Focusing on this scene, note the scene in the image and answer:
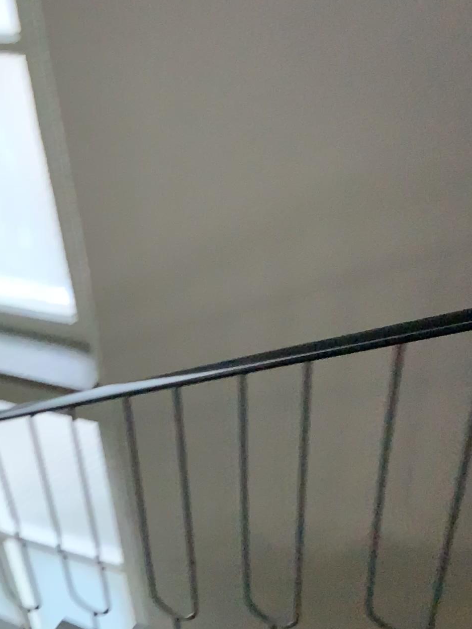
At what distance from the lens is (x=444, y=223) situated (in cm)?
165

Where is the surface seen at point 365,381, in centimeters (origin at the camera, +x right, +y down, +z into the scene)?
(31, 16, 195)

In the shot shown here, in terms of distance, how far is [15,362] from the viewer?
2.51 m

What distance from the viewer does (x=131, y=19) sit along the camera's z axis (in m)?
1.63

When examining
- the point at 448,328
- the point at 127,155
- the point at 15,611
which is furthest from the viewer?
the point at 15,611

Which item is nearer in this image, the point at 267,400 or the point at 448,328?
the point at 448,328

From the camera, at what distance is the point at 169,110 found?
5.62 ft

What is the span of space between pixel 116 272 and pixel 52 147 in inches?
13.2

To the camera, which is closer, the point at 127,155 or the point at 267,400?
the point at 127,155

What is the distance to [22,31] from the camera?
1877 mm

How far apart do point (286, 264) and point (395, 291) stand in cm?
25

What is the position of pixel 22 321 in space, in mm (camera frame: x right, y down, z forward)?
(-684, 22, 2560)

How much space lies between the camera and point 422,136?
1.56m

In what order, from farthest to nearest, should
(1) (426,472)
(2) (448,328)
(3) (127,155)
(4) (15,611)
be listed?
(4) (15,611) → (1) (426,472) → (3) (127,155) → (2) (448,328)

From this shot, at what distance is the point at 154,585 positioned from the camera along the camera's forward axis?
2.63 metres

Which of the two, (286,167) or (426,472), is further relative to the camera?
(426,472)

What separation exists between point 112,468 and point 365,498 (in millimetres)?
820

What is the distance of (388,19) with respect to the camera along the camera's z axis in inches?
57.6

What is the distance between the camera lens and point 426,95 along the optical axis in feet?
4.97

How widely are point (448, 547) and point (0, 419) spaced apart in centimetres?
129

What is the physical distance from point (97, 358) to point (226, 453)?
449mm

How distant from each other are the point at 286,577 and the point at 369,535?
1.18ft

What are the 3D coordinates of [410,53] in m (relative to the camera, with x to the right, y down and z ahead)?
(0.31, -0.46, 1.48)
